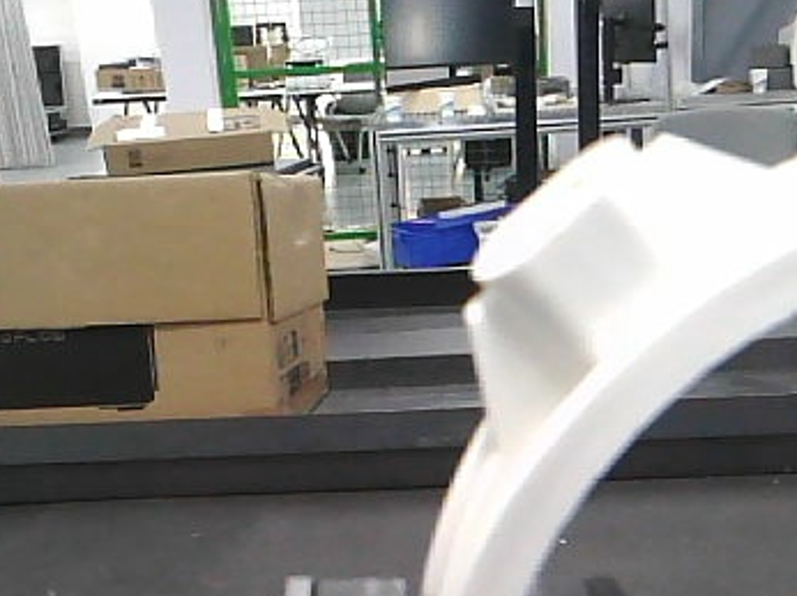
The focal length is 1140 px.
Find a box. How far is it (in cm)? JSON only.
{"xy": [155, 298], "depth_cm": 102.4}
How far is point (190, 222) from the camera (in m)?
1.007
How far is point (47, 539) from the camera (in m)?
0.988
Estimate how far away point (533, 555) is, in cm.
8.2
